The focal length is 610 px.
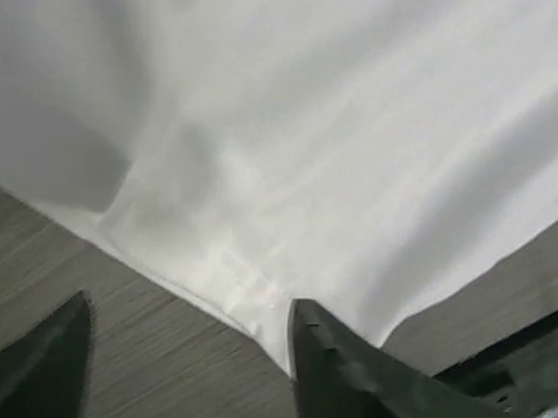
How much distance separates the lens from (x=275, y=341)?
8.70 inches

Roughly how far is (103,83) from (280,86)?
4.4 centimetres

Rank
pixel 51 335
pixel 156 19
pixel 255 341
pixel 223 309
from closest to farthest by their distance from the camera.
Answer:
1. pixel 51 335
2. pixel 156 19
3. pixel 223 309
4. pixel 255 341

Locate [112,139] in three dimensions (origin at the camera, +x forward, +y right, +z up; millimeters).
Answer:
(147, -41, 17)

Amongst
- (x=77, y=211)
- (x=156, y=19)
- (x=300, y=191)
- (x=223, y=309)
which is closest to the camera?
(x=156, y=19)

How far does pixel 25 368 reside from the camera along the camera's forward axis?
9.1cm

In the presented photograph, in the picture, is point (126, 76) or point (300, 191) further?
point (300, 191)

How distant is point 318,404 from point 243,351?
0.12 metres

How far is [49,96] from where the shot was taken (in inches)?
5.21

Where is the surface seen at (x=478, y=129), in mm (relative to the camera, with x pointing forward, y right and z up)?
(192, 60, 24)

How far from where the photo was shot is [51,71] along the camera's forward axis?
0.13 meters

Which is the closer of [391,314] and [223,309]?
[223,309]

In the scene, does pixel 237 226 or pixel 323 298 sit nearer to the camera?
pixel 237 226

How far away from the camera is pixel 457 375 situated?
320 millimetres

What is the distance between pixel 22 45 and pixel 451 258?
173 millimetres

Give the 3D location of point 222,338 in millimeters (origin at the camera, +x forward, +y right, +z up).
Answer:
(225, -22, -49)

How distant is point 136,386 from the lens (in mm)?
228

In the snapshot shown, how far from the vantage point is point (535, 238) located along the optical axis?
251 mm

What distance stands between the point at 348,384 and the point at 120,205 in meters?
0.09

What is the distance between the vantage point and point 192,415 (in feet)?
0.85

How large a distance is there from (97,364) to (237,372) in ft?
0.20

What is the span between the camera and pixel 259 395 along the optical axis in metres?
0.27
